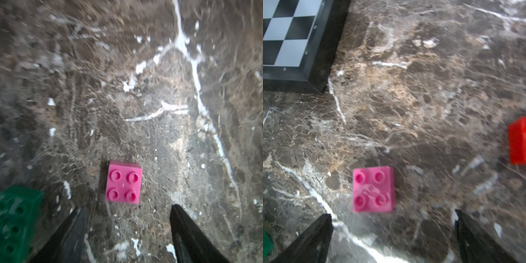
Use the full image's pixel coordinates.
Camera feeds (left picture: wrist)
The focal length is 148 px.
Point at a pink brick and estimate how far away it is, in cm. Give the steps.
Location: (122, 181)
Edges: (106, 180), (141, 184)
Size in the image = √((141 - 106)² + (184 - 180)²) = 35 px
Physical size ≈ 3.2 cm
Depth = focal length × physical size / size in the image = 148 × 3.2 / 35 = 13.5 cm
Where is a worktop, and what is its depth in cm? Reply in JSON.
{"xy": [146, 90], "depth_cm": 15.9}
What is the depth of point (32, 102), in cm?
15.1
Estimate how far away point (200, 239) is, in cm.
6.5
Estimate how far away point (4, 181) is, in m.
0.15
